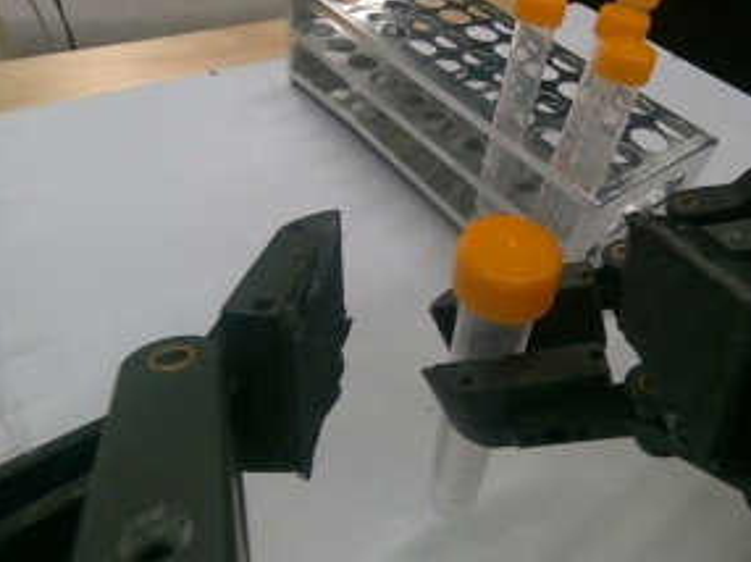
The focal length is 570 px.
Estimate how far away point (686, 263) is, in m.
0.079
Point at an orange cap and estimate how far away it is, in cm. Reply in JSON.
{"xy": [508, 266], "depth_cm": 10.7}
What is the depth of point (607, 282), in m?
0.144
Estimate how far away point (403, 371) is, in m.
0.243
